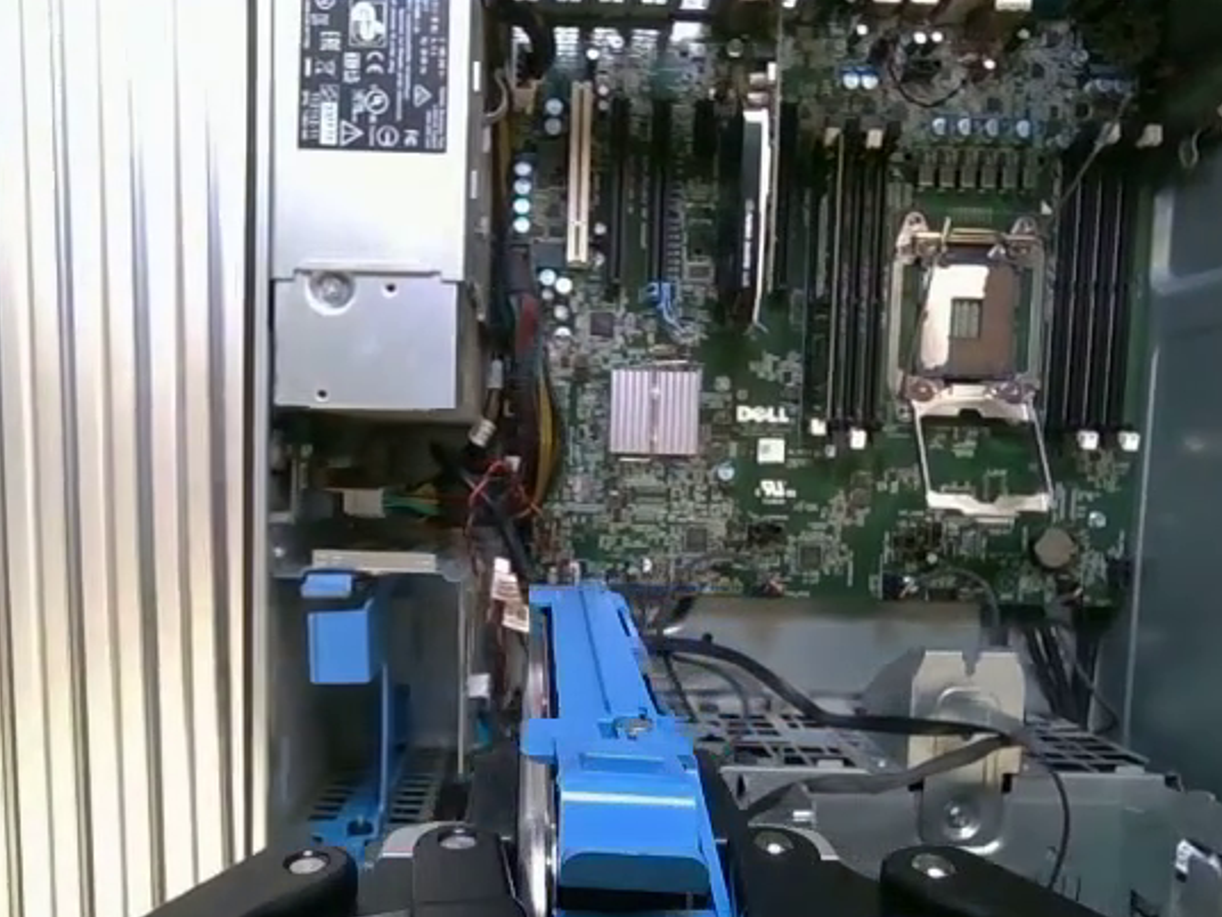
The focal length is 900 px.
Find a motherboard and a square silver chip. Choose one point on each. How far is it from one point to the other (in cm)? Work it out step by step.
Motherboard: at (835, 242), depth: about 44.2 cm
Square silver chip: at (653, 402), depth: about 44.8 cm
Difference in the image plane: about 11.9 cm
Depth difference = 44.8 - 44.2 = 0.6 cm
Distance = sqrt(difference in the image plane^2 + depth difference^2) = sqrt(11.9^2 + 0.6^2) = 11.9 cm
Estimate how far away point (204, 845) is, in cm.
50.3
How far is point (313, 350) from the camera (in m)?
0.31
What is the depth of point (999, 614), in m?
0.47
